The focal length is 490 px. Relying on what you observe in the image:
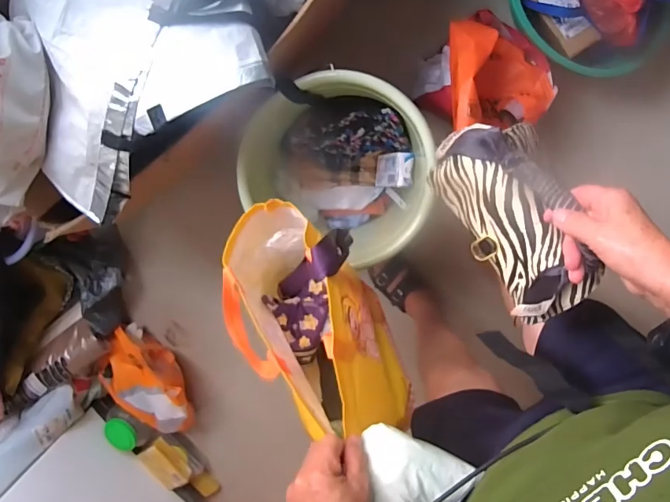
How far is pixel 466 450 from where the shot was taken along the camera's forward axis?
0.535 m

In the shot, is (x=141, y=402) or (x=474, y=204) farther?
(x=141, y=402)

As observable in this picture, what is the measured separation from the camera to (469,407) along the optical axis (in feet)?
2.203

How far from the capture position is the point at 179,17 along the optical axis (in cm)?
55.4

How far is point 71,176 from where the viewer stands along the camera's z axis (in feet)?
2.162

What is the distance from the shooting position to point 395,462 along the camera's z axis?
16.99 inches

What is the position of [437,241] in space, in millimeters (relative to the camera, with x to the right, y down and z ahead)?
(212, -18, 988)

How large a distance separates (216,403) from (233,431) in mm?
91

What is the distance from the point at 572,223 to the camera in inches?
14.25

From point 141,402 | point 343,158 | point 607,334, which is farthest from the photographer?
point 141,402

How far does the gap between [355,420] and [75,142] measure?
1.774 ft

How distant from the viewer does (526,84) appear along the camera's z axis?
90.8cm

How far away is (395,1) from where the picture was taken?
0.963m

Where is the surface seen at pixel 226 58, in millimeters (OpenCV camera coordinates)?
(-142, -239, 568)

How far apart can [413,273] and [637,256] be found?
27.95 inches

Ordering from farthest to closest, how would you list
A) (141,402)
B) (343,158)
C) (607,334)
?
(141,402), (343,158), (607,334)

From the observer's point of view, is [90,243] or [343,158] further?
[90,243]

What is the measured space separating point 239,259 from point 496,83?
66.4 centimetres

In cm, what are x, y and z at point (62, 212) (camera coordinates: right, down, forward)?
(-46.9, -5.4, 73.5)

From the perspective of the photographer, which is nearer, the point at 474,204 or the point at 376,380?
the point at 474,204

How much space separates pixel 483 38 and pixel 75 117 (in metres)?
0.719

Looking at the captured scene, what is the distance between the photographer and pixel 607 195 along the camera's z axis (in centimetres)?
34.6

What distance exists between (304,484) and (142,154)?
488mm
